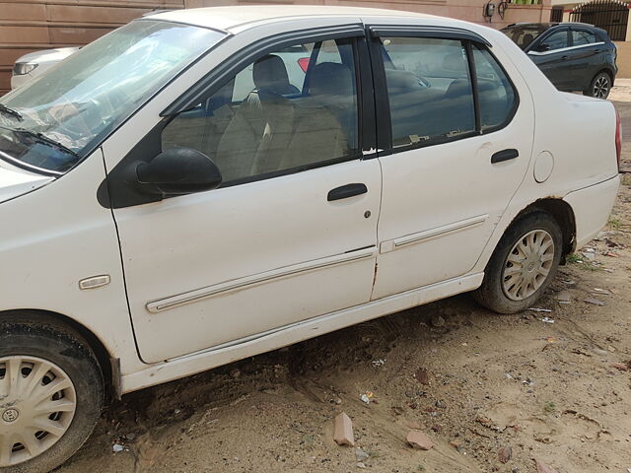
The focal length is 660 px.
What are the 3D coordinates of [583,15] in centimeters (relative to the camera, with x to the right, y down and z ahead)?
(1097, -907, 2689)

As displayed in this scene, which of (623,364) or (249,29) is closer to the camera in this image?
(249,29)

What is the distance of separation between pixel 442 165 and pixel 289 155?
0.86 meters

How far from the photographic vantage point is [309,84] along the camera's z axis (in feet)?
10.3

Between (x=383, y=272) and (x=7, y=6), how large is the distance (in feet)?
36.8

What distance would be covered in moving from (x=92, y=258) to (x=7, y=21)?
11.2 m

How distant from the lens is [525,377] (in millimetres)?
3510

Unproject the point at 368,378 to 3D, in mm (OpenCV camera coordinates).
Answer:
(280, 755, 3479)

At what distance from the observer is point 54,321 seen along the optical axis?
2.51 metres

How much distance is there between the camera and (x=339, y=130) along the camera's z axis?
310 centimetres

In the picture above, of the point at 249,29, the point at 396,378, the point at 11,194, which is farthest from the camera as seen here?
the point at 396,378

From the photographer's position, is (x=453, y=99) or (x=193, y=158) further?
(x=453, y=99)

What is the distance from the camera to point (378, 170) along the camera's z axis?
3.13 meters

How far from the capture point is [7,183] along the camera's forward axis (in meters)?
2.46

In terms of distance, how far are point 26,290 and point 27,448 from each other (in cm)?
68

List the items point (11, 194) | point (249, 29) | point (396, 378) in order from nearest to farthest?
point (11, 194) → point (249, 29) → point (396, 378)

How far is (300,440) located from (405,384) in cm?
74

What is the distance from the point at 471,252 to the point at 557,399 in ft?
2.92

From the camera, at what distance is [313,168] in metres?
2.99

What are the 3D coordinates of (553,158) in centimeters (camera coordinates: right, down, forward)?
(139, -46, 384)

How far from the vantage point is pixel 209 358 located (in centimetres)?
288

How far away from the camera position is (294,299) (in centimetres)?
304

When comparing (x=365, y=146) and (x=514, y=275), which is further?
(x=514, y=275)
